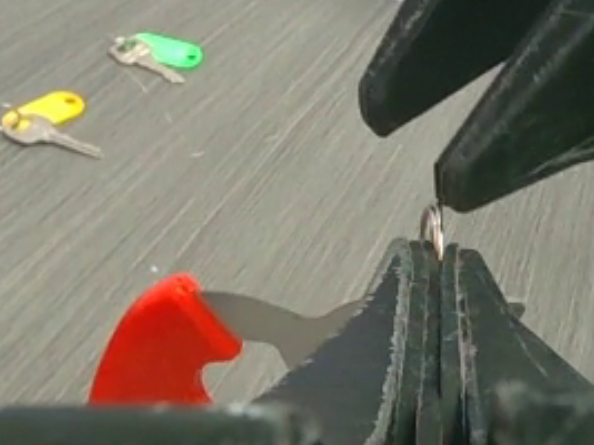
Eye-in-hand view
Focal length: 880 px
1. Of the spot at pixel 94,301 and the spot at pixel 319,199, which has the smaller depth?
spot at pixel 94,301
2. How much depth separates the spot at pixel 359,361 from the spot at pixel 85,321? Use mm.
315
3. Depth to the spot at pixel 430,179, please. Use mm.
526
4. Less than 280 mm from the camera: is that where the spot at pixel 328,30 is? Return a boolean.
false
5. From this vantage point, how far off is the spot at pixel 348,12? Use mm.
676
